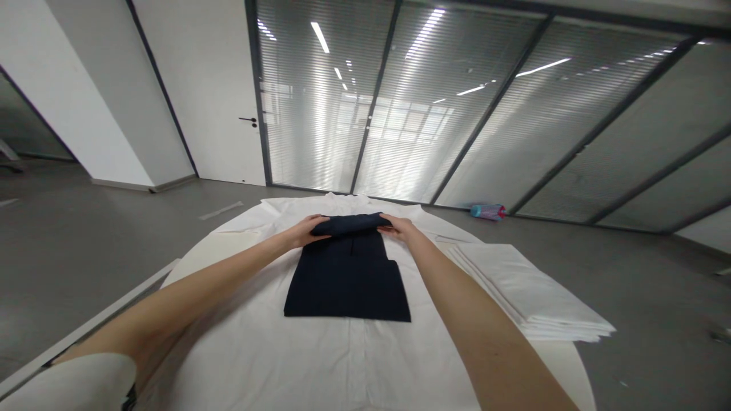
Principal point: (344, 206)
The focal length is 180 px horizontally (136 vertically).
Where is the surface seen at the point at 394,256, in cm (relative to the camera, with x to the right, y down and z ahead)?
(12.6, 16.9, 45.7)

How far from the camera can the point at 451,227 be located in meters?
0.65

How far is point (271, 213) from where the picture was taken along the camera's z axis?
574mm

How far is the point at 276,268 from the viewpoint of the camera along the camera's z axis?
379mm

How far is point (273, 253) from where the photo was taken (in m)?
0.35

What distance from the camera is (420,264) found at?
34.4cm

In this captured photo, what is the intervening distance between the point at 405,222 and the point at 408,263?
13.1 centimetres

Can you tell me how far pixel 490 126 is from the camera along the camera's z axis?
2753 mm

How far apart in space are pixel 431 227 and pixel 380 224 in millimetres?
225

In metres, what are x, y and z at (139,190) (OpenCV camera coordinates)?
(-2.301, -0.228, 2.036)

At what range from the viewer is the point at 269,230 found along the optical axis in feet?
1.66

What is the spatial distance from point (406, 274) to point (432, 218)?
37.0cm

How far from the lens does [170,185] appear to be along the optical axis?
7.180ft

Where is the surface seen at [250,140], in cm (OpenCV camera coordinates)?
(-103.5, -95.3, 199.0)

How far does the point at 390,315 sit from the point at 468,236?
0.46 m

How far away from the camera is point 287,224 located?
535mm
